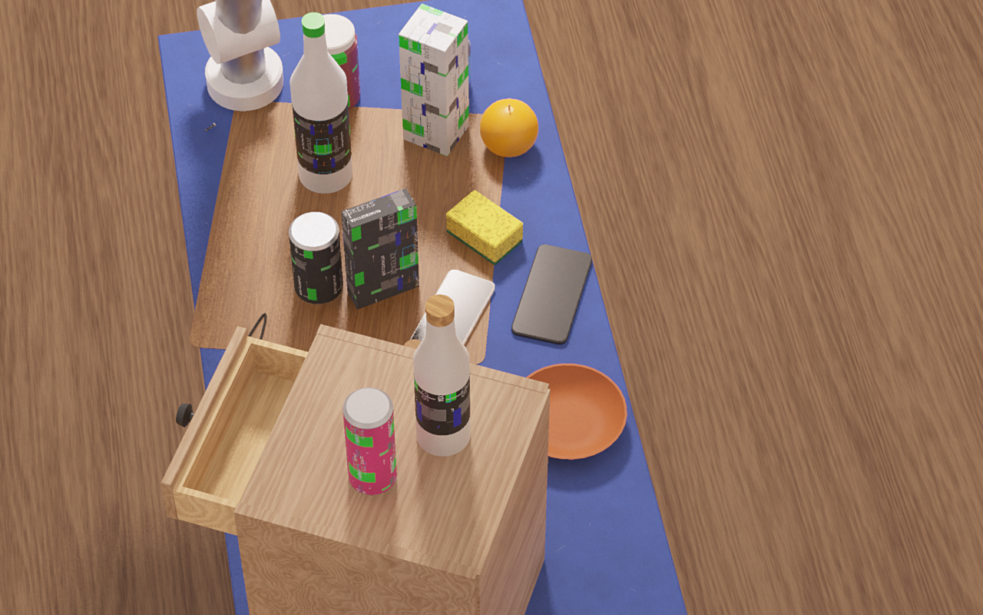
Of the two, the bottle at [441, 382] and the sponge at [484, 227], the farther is the sponge.
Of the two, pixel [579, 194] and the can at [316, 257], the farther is pixel [579, 194].
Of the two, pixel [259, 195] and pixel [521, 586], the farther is pixel [259, 195].
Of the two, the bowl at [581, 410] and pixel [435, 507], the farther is the bowl at [581, 410].
